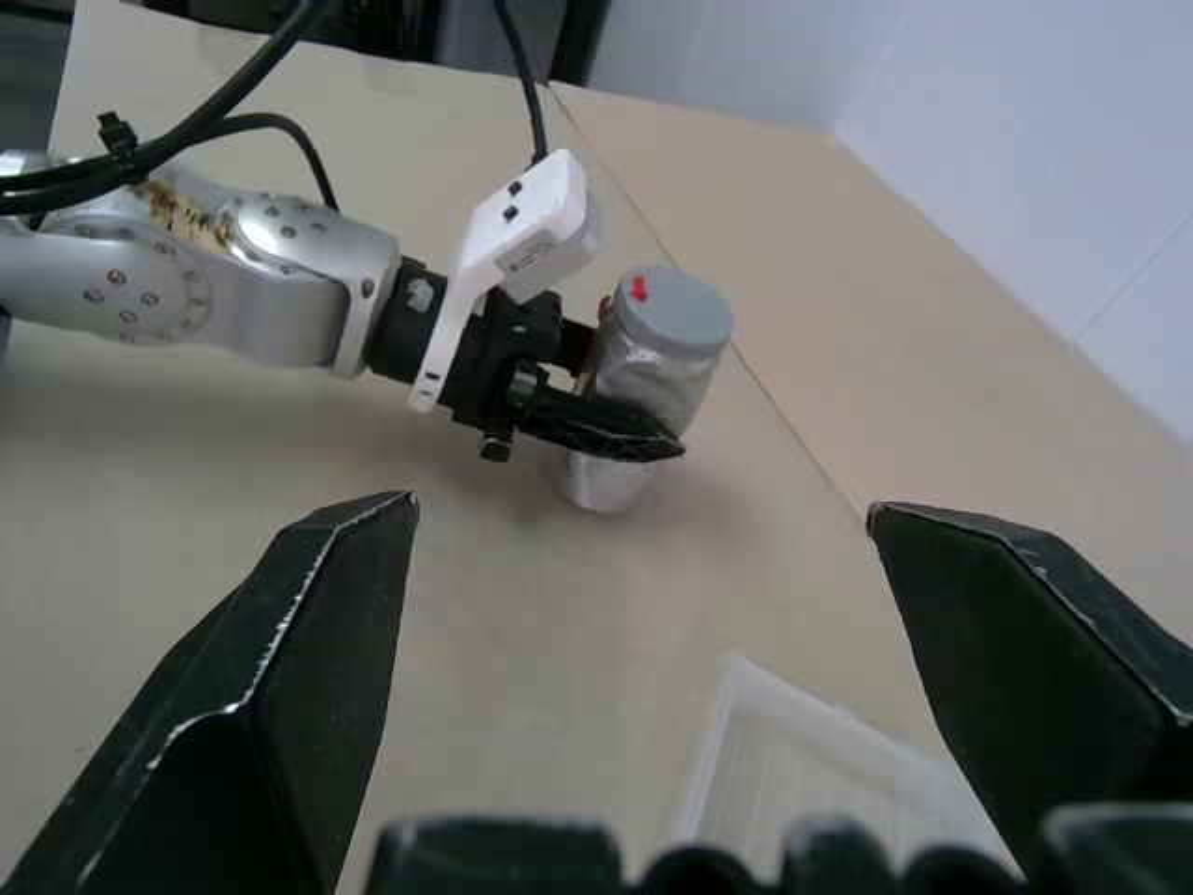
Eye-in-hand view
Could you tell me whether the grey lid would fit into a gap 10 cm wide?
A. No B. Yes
B
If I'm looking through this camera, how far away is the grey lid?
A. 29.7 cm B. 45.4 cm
A
